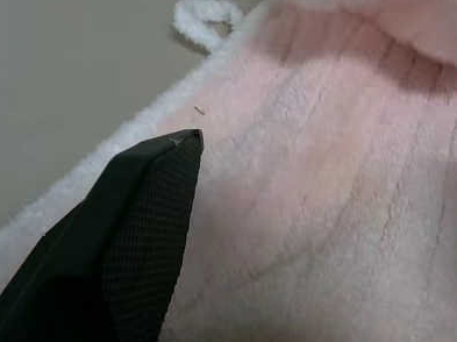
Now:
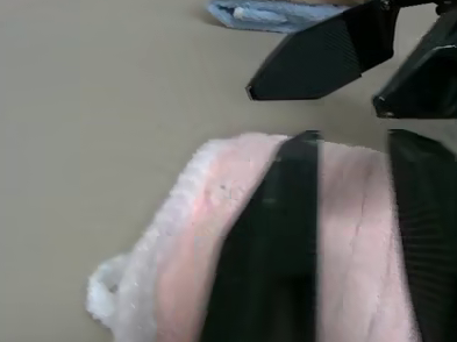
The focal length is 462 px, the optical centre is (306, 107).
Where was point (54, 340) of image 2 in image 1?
[149, 43]
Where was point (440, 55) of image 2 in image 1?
moved
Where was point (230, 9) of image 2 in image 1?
out of view
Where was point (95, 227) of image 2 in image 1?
out of view
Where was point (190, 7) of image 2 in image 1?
out of view
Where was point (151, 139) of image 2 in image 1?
out of view
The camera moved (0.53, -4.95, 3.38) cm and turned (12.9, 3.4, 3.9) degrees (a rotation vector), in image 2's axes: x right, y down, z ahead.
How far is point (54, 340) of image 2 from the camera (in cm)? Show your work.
In image 1: (149, 43)
Lens distortion: too large to triangulate
Depth ≈ 13.2 cm
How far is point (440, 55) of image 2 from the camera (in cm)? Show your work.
In image 1: it moved, so can't triangulate
Depth ≈ 12.0 cm
